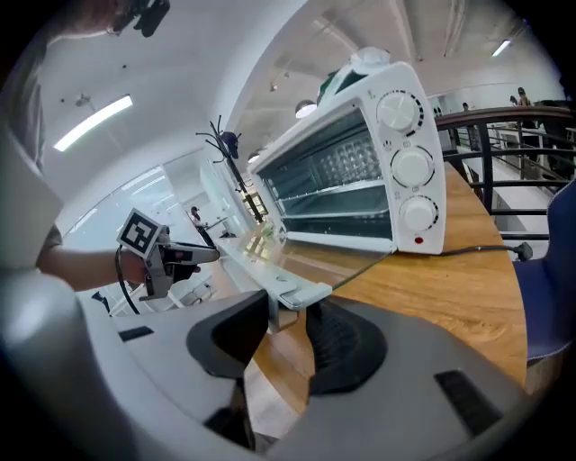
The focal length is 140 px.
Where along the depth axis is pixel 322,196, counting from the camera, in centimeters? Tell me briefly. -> 49.8 centimeters from the camera.
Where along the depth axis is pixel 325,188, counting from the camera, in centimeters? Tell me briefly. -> 50.5 centimeters from the camera.
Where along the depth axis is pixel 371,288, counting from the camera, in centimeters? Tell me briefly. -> 18.2 centimeters from the camera.
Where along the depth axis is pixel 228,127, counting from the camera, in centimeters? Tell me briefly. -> 176.6 centimeters from the camera.
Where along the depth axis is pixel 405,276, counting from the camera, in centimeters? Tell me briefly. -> 16.4 centimeters from the camera.
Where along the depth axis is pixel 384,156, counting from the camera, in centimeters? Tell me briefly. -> 13.8 centimeters from the camera.
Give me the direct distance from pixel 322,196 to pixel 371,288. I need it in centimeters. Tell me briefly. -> Roughly 37.9 centimeters in a straight line.
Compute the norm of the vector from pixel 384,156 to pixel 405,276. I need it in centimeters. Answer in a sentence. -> It's about 17.7 centimeters.
